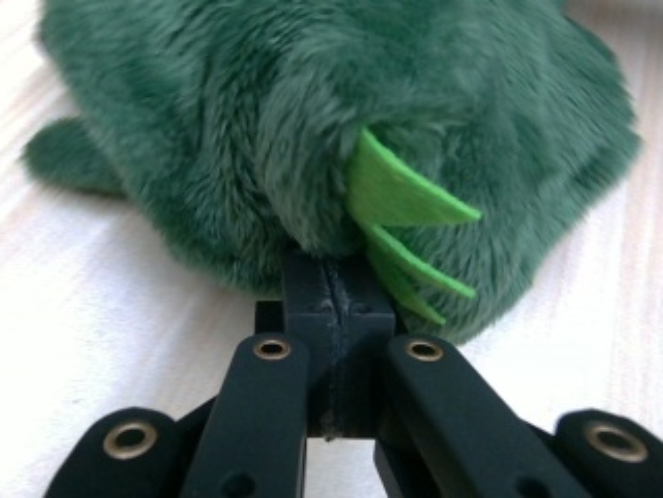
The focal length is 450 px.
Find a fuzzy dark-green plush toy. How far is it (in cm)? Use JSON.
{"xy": [400, 129], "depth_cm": 7.7}
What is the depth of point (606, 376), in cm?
13.8
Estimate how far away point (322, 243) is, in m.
0.09
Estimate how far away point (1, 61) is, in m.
0.16
